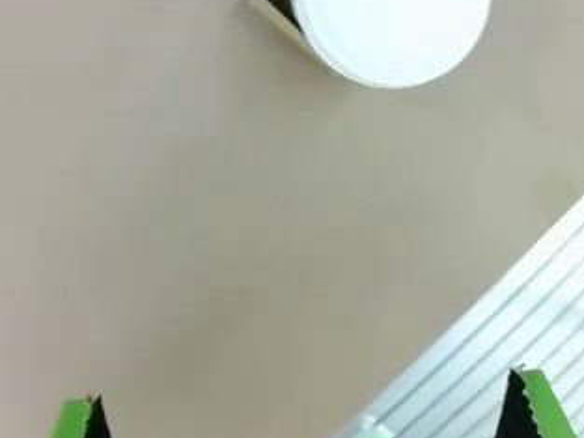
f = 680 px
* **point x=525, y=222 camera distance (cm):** 51.4
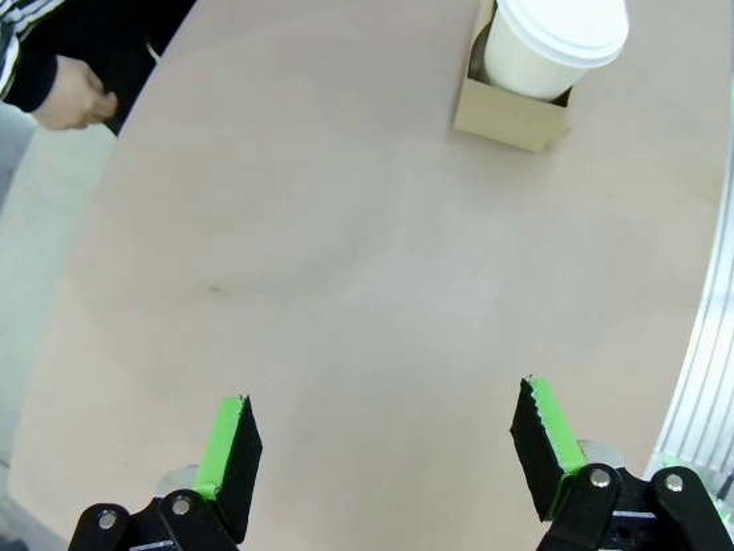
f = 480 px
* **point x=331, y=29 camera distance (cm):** 44.7
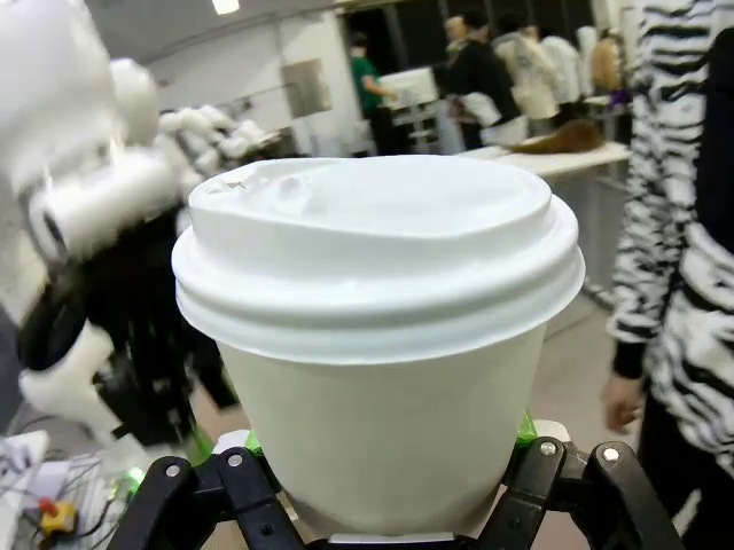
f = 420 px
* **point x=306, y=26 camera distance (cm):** 524.6
